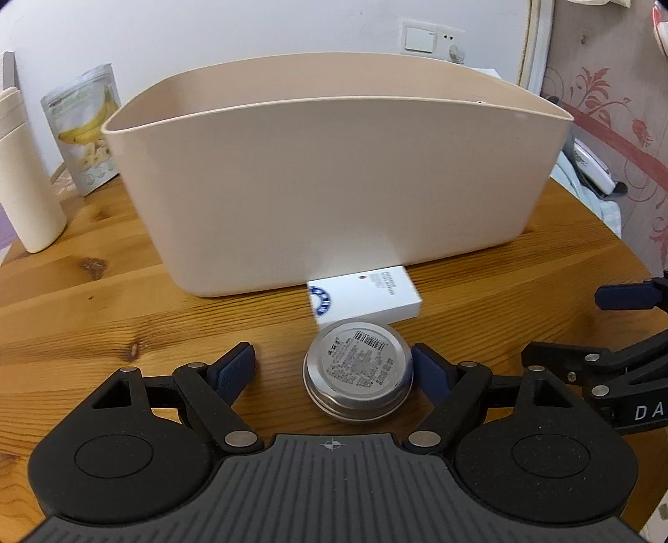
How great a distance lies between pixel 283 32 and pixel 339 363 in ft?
1.87

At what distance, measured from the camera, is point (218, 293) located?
177 mm

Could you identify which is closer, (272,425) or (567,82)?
(272,425)

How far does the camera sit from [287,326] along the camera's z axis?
0.575 feet

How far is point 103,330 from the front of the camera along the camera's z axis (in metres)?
0.17

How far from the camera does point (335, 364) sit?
5.07 inches

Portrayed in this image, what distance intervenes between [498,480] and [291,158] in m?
0.12

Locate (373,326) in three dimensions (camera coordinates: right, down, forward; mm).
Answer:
(18, 24, 140)

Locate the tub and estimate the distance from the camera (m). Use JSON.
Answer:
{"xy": [334, 184], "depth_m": 0.133}

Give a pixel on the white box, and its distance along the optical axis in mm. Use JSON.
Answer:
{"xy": [363, 294], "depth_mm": 174}

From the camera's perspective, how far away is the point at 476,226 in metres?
0.18

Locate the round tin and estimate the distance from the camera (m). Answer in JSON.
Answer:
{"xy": [358, 371], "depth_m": 0.127}

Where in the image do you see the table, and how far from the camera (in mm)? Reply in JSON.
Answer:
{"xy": [125, 308], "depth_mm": 180}

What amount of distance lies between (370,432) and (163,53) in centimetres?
61.4

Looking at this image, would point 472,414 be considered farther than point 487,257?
No

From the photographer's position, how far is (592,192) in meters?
0.42

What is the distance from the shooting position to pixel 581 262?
0.22 m

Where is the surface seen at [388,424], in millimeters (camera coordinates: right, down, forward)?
(25, 69, 129)

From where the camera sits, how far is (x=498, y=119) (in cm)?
12.2

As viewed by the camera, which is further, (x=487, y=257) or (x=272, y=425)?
(x=487, y=257)

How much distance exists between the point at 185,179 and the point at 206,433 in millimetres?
97
